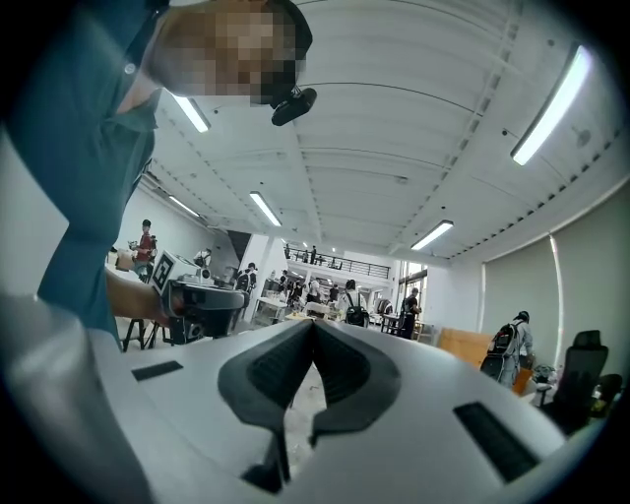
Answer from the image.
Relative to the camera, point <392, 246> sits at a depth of 3.50 metres.
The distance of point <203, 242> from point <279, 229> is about 3.22 metres.
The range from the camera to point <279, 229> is 4.46 metres.
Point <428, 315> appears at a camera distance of 3.84 metres.
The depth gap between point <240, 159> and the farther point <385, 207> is 0.36 metres.
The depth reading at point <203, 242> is 4.88 metres.
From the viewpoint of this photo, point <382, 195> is 2.10 metres away.
